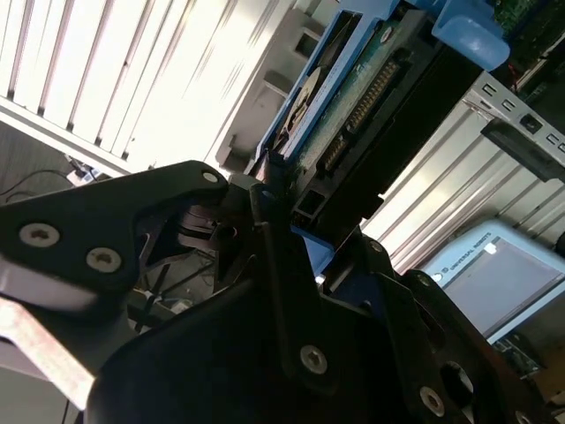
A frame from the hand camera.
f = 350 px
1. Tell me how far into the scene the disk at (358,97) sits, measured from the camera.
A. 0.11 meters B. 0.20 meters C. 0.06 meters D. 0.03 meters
A.
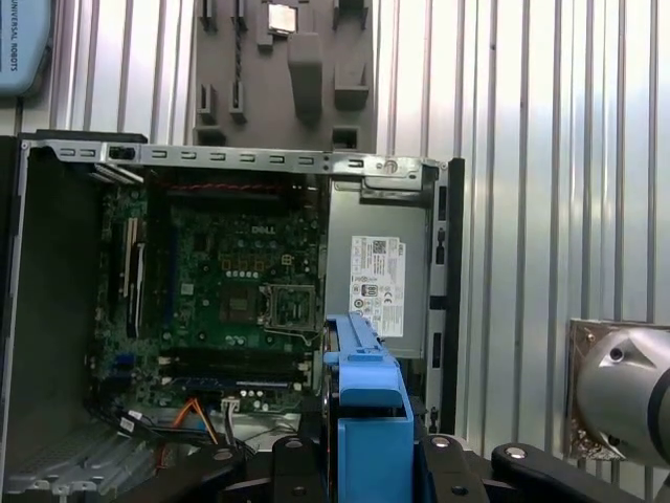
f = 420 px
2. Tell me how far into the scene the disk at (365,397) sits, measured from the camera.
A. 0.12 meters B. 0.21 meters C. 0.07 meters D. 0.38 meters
A.
